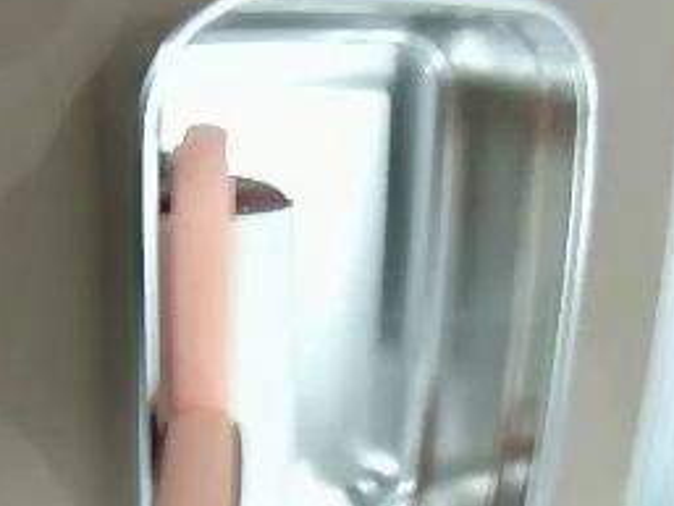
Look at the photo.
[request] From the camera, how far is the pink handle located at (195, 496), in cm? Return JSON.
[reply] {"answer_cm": 16.7}
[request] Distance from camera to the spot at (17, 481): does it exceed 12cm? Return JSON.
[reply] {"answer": true}
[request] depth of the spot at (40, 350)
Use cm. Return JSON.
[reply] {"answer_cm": 24.4}
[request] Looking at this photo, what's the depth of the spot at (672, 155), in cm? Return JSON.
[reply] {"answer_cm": 36.1}
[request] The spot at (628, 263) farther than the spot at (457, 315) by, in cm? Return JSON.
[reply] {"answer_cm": 6.0}
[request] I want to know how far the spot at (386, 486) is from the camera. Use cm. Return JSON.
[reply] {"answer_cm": 31.7}
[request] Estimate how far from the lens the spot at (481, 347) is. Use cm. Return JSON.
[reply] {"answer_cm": 29.4}
